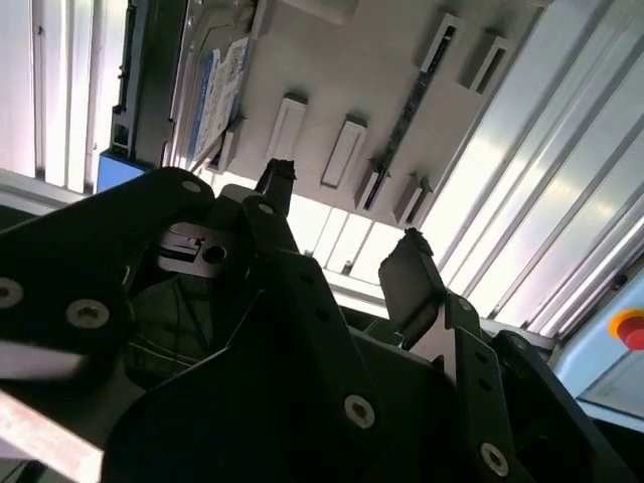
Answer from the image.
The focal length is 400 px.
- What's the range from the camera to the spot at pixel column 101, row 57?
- 28.6 centimeters.
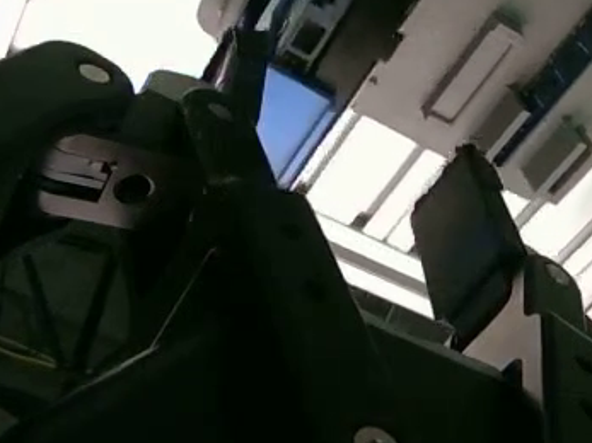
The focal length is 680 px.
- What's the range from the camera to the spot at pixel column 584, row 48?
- 29.4 centimeters.
